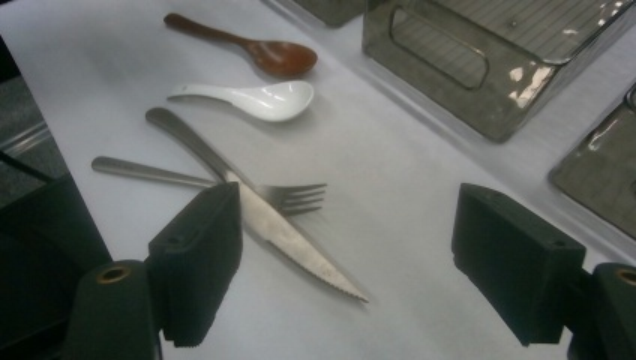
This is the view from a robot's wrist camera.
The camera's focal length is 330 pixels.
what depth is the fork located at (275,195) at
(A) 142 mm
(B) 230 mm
(B)

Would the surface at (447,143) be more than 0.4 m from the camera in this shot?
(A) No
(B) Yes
(A)

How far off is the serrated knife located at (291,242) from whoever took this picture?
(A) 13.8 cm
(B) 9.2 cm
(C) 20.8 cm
(C)

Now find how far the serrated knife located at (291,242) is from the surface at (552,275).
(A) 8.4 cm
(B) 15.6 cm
(B)

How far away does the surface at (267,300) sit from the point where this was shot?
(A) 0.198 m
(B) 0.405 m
(A)

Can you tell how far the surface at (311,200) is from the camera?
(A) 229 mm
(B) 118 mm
(A)

